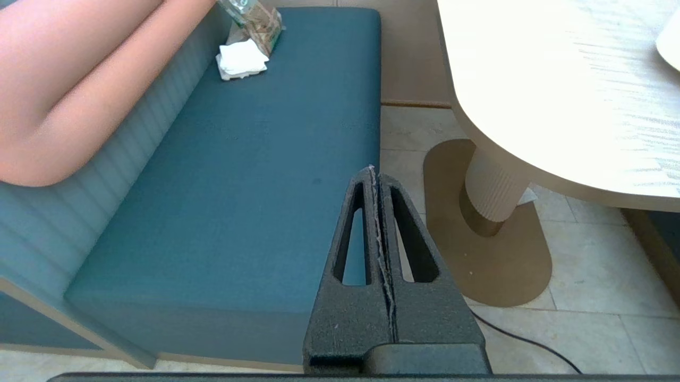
(1) Give me the depth of pixel (184, 346).
A: 50 cm
B: 74 cm
C: 108 cm
Solution: B
(2) How far away does pixel (268, 193) sit from the point where this was shot?
A: 127 cm
B: 70 cm
C: 232 cm
Solution: B
(3) Out of pixel (503, 224) and pixel (191, 261), which one is the farther away?
A: pixel (503, 224)
B: pixel (191, 261)
Solution: A
(4) Could you estimate how far pixel (274, 43) is from the camera?
A: 109 cm
B: 56 cm
C: 211 cm
D: 29 cm
Solution: A
(5) Could you estimate how far pixel (438, 210) is from the camera?
A: 59 cm
B: 122 cm
Solution: B
(6) I want to know how far pixel (196, 48) is from the camera.
A: 95 cm
B: 67 cm
Solution: A
